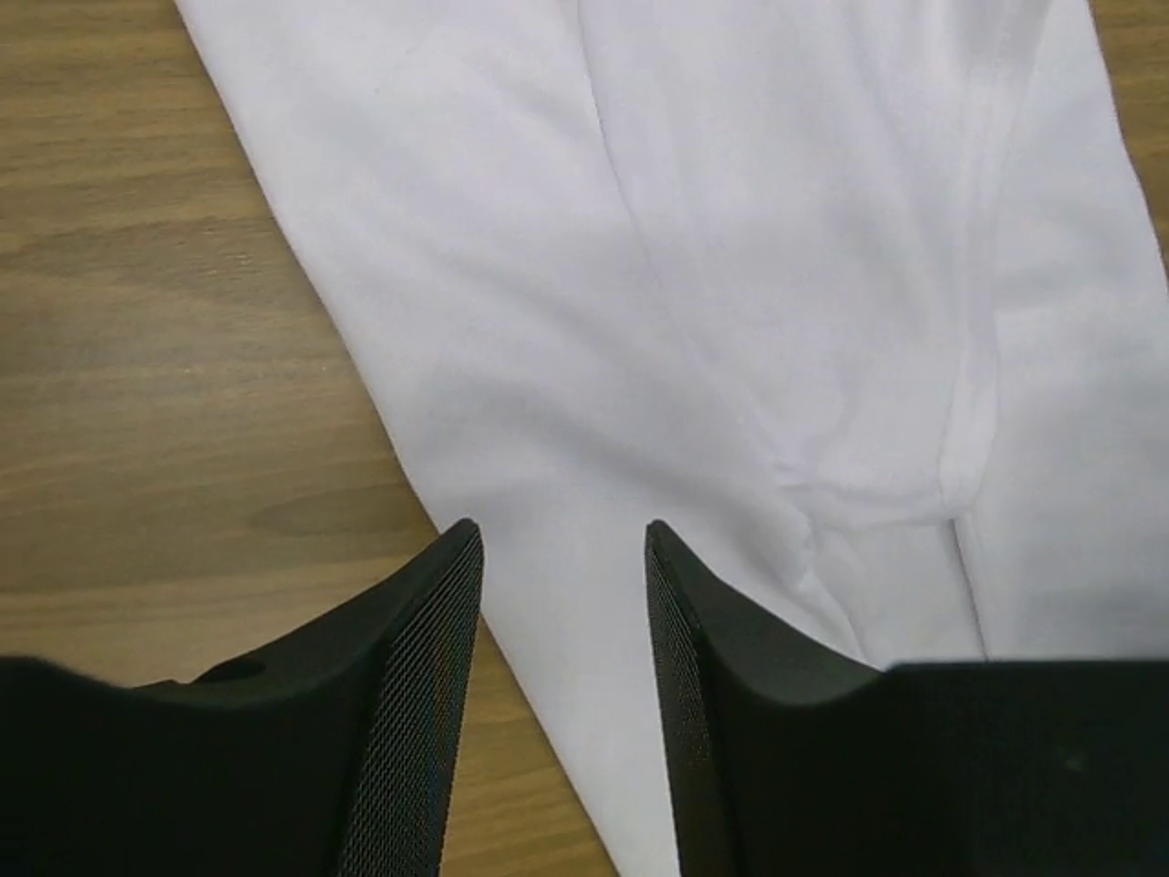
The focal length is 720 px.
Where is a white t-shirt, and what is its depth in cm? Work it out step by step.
Location: (749, 273)
Opposite edges: (397, 451), (1116, 127)
Size in the image = √((1116 - 397)² + (451 - 127)²) = 789 px
Physical size ≈ 24.1 cm
Distance from the camera = focal length · physical size / size in the image = 720 · 24.1 / 789 = 22.0 cm
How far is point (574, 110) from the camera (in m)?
0.193
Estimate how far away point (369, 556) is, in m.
0.202
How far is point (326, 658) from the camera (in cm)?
7.7
